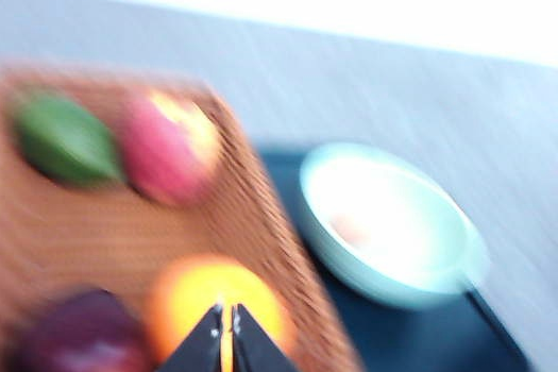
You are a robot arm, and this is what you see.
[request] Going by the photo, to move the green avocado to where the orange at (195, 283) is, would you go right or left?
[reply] right
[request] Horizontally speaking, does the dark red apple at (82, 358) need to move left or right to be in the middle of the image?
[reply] right
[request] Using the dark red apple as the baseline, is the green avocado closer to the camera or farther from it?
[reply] farther
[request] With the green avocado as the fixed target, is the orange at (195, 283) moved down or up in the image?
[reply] up
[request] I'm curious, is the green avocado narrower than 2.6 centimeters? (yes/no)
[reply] No
